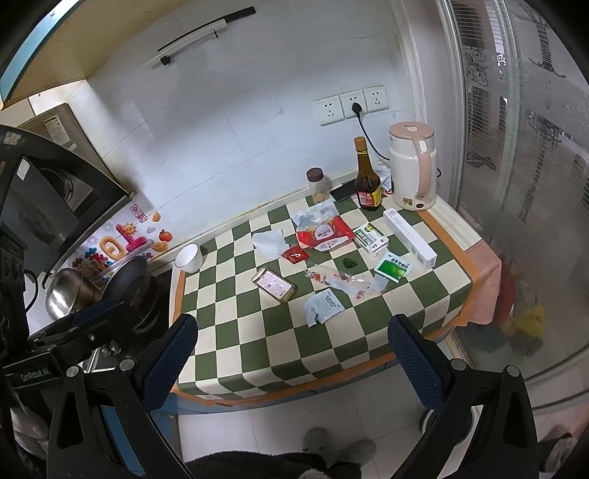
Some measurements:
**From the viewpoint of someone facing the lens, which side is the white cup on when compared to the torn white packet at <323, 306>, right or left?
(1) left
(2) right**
2

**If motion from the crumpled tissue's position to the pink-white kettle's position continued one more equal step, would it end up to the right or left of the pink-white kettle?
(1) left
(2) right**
2

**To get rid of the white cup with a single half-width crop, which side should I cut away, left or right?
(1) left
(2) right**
1

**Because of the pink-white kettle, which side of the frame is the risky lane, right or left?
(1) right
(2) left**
1

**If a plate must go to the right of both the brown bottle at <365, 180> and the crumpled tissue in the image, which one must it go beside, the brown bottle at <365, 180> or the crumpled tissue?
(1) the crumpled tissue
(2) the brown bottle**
2

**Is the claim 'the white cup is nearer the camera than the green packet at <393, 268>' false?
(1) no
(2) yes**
2

